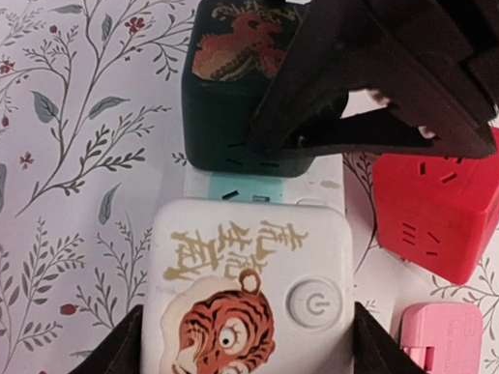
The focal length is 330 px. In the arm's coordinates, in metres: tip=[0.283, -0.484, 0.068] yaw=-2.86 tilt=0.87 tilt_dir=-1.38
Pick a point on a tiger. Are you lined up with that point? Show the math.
Tiger: pixel (227, 328)
Going straight down, the gripper lands at: (246, 324)
Offset right in the image ~ -0.008 m
Offset up in the image ~ 0.001 m
Image right, in the arm's axes = (cos(yaw), sin(yaw)) = (cos(-2.86), sin(-2.86)) = (-0.961, -0.278)
Image up, in the arm's axes = (-sin(yaw), cos(yaw)) = (0.278, -0.961)
Move = offset right * image right + offset up * image up = -0.008 * (-0.961, -0.278) + 0.001 * (0.278, -0.961) = (0.008, 0.001) m
Goal = tip + move = (0.283, -0.484) + (0.008, 0.001) = (0.291, -0.483) m
Distance to move = sqrt(0.008**2 + 0.001**2) = 0.008 m
Lined up (within 0.02 m)? 0.008 < 0.02, so yes
